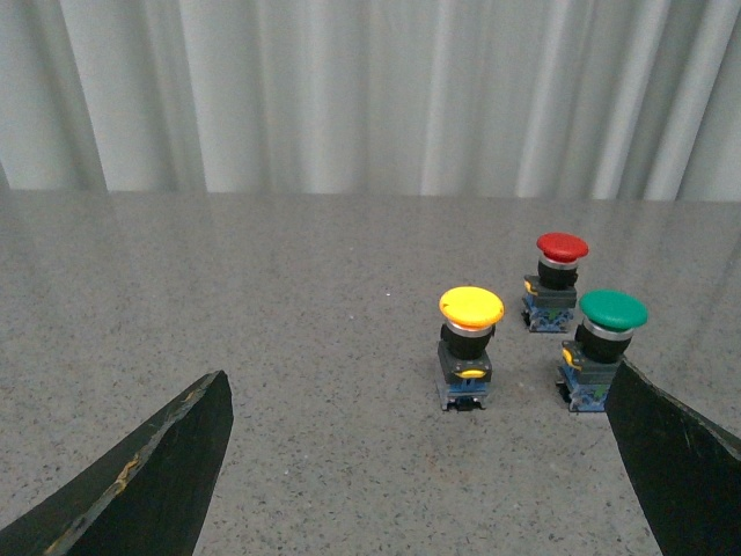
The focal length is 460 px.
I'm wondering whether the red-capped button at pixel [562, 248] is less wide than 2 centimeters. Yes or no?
No.

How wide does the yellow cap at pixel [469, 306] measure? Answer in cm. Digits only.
3.8

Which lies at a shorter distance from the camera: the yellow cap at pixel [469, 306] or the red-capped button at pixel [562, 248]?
yellow cap

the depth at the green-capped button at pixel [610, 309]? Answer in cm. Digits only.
27.7

